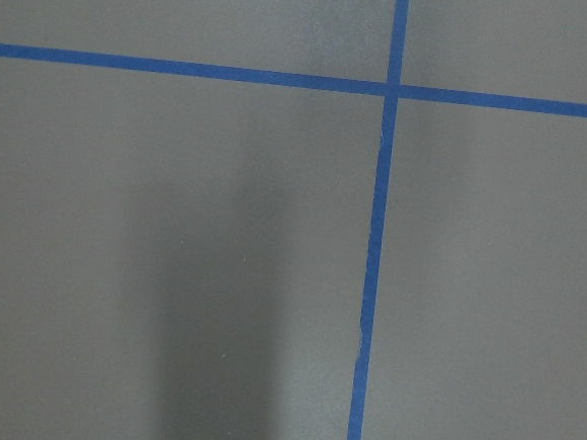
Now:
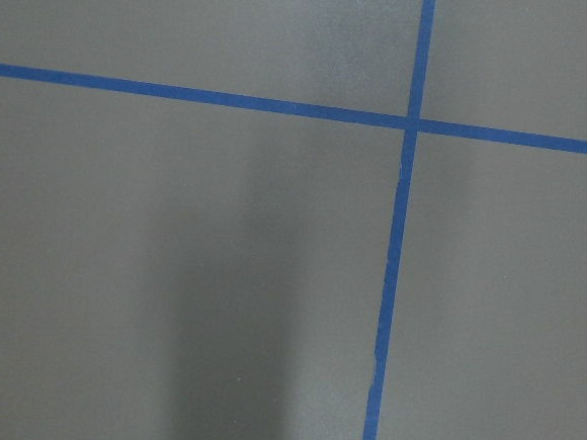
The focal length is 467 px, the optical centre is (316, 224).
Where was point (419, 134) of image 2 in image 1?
[400, 100]
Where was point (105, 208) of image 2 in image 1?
[79, 187]
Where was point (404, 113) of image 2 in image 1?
[384, 79]
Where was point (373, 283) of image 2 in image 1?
[357, 255]
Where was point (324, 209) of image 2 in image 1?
[304, 181]
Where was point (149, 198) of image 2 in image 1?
[124, 176]
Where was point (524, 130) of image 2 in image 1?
[507, 94]
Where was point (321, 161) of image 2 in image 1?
[300, 131]
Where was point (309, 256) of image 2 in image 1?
[290, 229]
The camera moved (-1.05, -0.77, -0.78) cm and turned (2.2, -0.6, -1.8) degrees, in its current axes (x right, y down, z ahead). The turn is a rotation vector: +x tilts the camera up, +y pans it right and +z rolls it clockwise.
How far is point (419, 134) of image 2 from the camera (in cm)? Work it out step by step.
In image 1: (400, 100)
Lens distortion: small
Without the rotation = (400, 100) rotated by (-2.2, 0.6, 1.8) degrees = (408, 122)
Disparity in y = 122 − 134 = -12 px
Pixels from centre = 122 − 224 = -102 px
Depth = (focal length × move down − pixels from centre × move ahead) / disparity = (467 × (-0.77) − (-102) × (-0.78)) / (-12) = (-359.59 − 79.56) / (-12) = -439.15 / (-12) = 36.6 cm
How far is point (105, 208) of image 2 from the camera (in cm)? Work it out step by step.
In image 1: (79, 187)
Lens distortion: small
Without the rotation = (79, 187) rotated by (-2.2, 0.6, 1.8) degrees = (87, 198)
Disparity in x = 87 − 105 = -18 px
Pixels from centre = 87 − 316 = -229 px
Depth = (focal length × move right − pixels from centre × move ahead) / disparity = (467 × (-1.05) − (-229) × (-0.78)) / (-18) = (-490.35 − 178.62) / (-18) = -668.97 / (-18) = 37.2 cm
